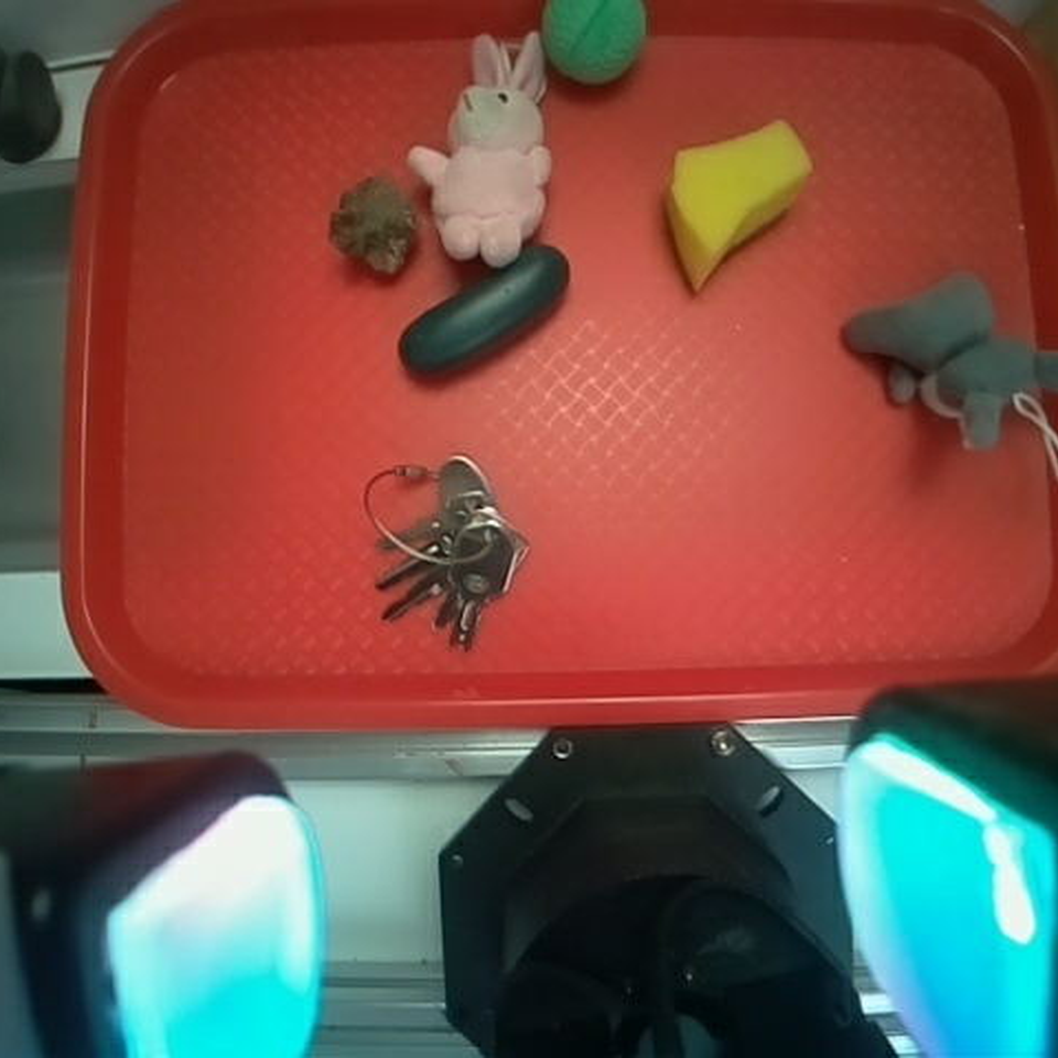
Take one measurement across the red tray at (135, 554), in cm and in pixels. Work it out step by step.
True span ≈ 25.7 cm
Edges: (587, 93), (587, 721)
Span in pixels = 721 − 93 = 628 px
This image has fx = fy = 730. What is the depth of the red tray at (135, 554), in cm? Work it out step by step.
Distance from the camera = focal length × true span / span in pixels = 730 × 25.7 / 628 = 29.9 cm
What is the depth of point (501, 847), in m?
0.262
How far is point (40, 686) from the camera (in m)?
0.286
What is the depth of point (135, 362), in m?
0.288
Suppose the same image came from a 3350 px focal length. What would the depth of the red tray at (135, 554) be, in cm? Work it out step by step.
Distance from the camera = focal length × true span / span in pixels = 3350 × 25.7 / 628 = 137.1 cm
